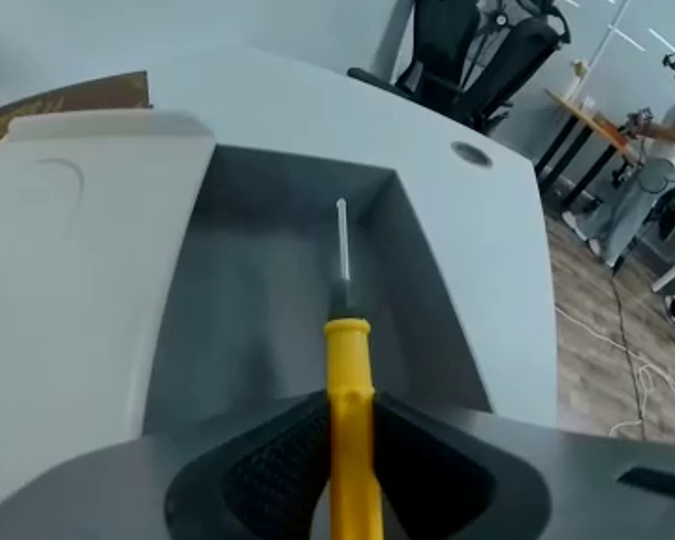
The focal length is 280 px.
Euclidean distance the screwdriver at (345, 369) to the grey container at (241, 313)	8 cm
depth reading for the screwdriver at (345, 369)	11 cm
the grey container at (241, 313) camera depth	16 cm
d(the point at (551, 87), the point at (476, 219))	286 cm
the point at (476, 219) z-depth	27 cm
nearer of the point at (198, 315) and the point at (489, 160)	the point at (198, 315)
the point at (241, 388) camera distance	13 cm
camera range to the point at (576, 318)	127 cm
